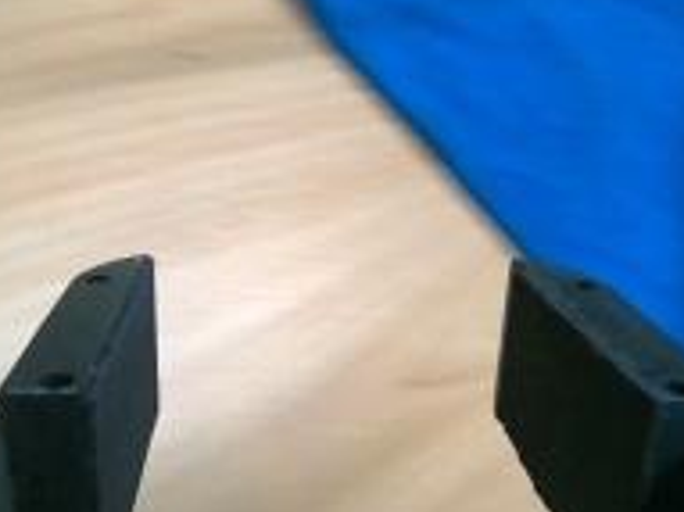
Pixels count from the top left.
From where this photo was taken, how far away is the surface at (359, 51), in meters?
It's about 0.249 m away.
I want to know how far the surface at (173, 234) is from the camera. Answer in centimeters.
It's roughly 17.1 cm from the lens.
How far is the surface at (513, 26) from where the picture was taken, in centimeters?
Roughly 30.7 cm from the viewpoint.
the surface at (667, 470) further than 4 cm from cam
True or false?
true
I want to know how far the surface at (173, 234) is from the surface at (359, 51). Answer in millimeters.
107 mm or so.
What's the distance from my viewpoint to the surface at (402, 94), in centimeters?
Its depth is about 24.5 cm.
